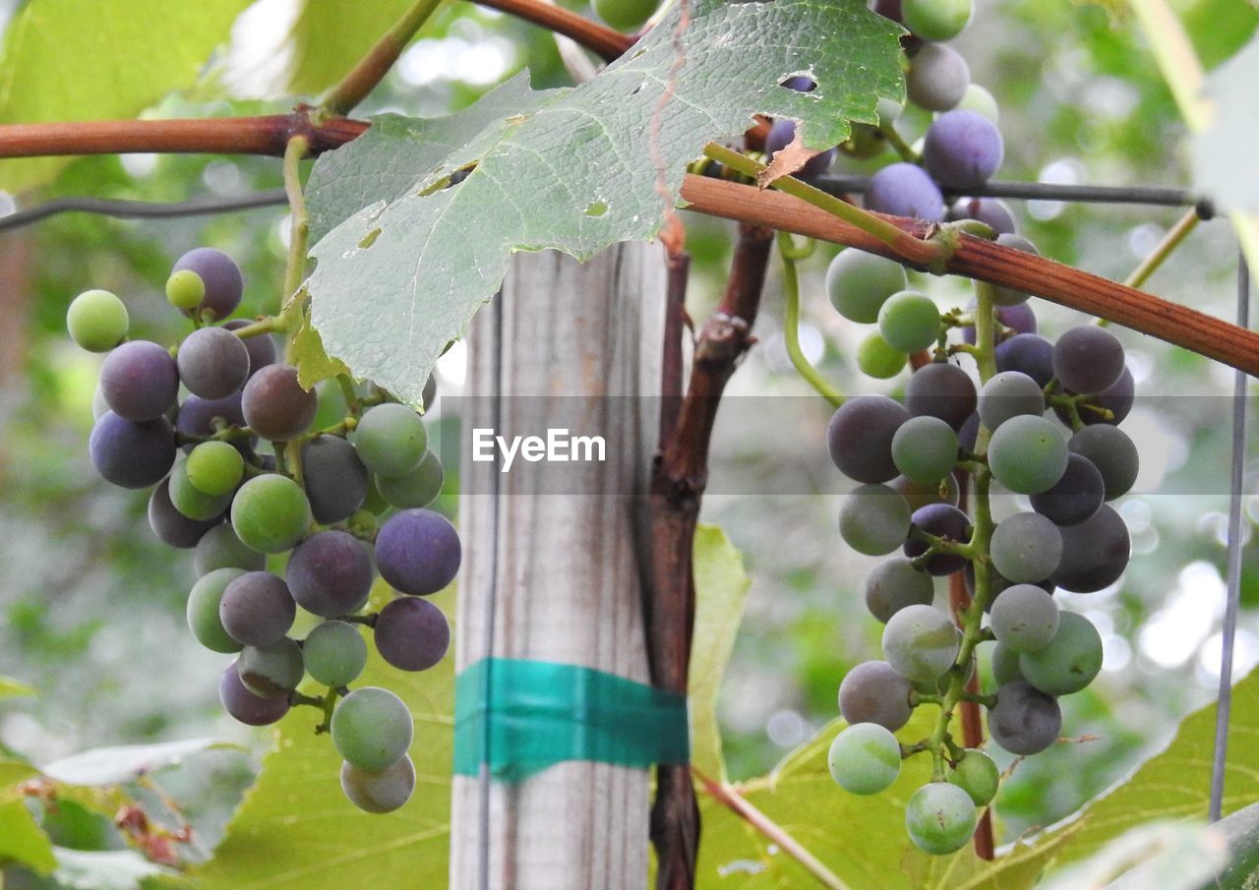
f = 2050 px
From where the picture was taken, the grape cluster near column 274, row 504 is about 385 mm away.
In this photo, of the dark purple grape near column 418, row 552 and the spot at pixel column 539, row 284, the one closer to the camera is the dark purple grape near column 418, row 552.
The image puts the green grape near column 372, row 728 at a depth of 386 mm.
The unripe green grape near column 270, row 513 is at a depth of 385 mm.
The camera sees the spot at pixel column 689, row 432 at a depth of 452 mm.
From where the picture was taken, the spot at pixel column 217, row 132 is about 414 mm away.
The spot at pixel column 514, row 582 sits 446 mm from the camera.
